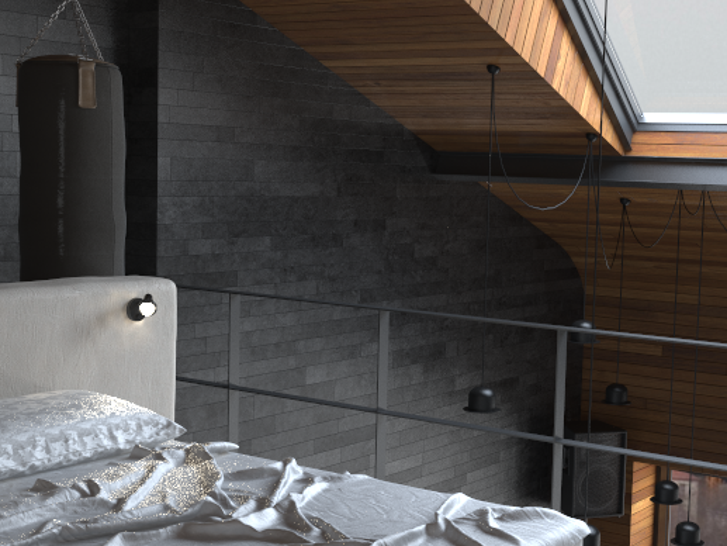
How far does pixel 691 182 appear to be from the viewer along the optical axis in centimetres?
721

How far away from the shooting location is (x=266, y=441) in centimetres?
722

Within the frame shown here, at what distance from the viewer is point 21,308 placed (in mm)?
4234

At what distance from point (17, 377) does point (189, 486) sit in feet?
3.05

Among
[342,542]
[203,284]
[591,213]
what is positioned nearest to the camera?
[342,542]

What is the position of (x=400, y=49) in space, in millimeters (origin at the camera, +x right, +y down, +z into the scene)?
(203, -1219, 6855)

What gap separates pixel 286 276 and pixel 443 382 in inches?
71.9

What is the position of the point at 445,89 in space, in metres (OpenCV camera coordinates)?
(0.47, -1.06, 7.23)

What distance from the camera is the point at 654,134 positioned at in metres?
7.43

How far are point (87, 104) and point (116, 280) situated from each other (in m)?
1.00

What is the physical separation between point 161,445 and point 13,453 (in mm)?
563

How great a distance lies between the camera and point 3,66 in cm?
592

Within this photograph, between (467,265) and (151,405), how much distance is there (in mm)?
4345

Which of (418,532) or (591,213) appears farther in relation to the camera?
(591,213)

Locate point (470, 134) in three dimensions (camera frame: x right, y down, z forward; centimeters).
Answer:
(68, -87, 785)

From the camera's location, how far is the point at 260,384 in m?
7.15

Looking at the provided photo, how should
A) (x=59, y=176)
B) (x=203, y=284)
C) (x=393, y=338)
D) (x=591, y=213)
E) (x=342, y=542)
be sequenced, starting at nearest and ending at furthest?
(x=342, y=542) < (x=59, y=176) < (x=203, y=284) < (x=393, y=338) < (x=591, y=213)

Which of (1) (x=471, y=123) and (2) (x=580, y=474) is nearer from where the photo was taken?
(1) (x=471, y=123)

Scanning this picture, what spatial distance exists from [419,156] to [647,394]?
3.07m

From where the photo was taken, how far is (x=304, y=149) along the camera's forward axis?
23.9 feet

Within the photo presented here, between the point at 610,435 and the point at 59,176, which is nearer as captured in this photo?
the point at 59,176

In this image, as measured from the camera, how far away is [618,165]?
7539 millimetres

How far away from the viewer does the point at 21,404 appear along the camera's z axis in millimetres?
3913
